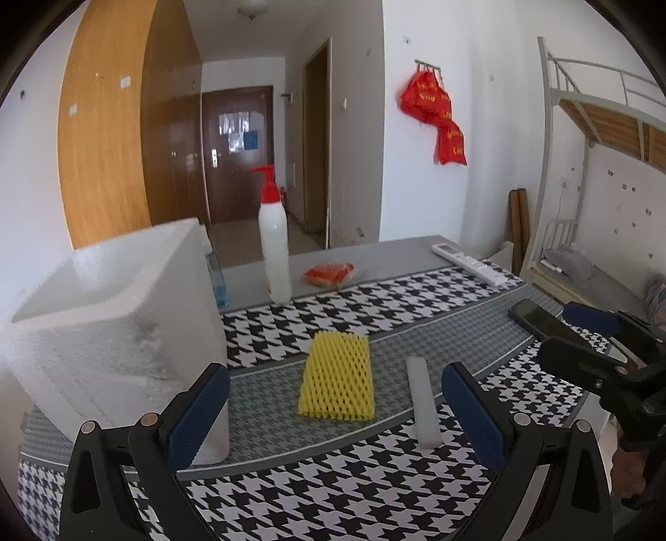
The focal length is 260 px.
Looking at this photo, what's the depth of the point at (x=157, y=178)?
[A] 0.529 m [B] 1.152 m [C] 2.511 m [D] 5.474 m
B
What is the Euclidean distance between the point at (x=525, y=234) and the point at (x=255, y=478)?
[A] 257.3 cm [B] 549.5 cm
A
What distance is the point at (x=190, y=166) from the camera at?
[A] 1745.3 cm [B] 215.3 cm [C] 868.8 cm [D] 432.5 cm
B
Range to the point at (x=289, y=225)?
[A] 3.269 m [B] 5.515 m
A
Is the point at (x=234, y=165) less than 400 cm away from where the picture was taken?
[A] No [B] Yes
B
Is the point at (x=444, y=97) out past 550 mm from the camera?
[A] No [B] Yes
B
